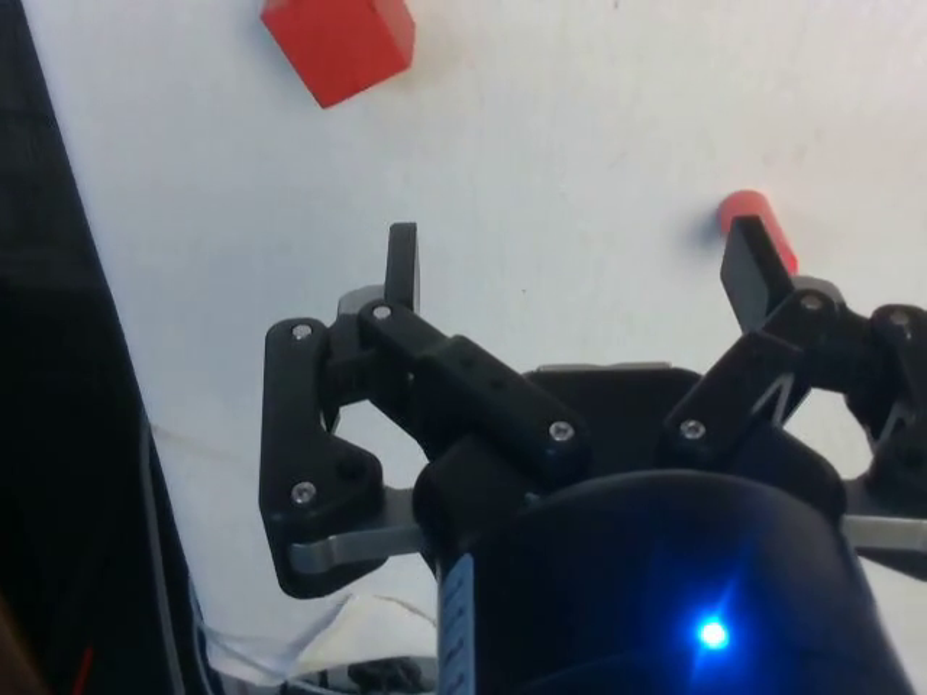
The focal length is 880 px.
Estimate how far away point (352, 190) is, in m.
0.507
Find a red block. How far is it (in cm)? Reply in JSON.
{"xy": [338, 44], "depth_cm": 39.7}
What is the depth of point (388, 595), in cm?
77.6
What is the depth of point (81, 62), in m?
0.461
